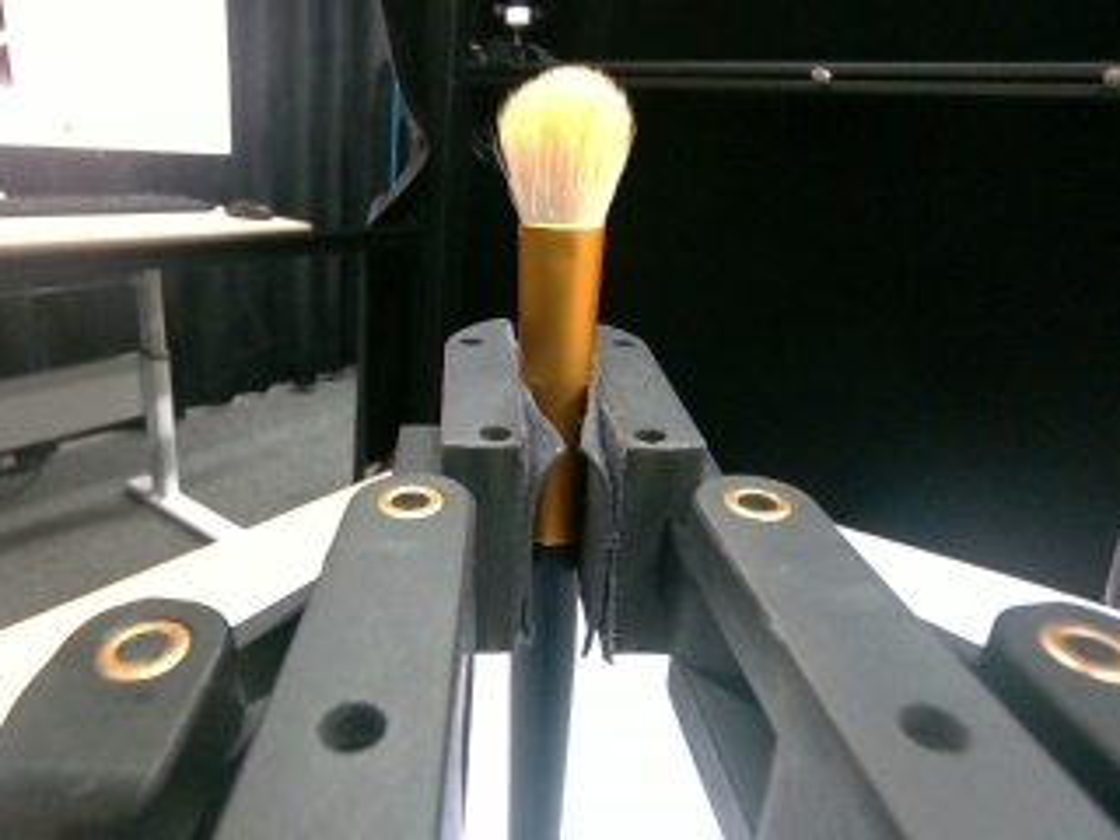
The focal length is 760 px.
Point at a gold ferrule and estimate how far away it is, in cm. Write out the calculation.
Position in the image: (561, 253)
Edge pixels: (561, 229), (561, 544)
Size in pixels = 544 − 229 = 315 px
True size ≈ 4.2 cm
Depth = focal length × true size ÷ size in pixels = 760 × 4.2 ÷ 315 = 10.1 cm
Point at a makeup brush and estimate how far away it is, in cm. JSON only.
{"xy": [565, 127], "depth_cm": 9.1}
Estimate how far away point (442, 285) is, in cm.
150.1
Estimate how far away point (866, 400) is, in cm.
104.7
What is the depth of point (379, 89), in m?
2.518
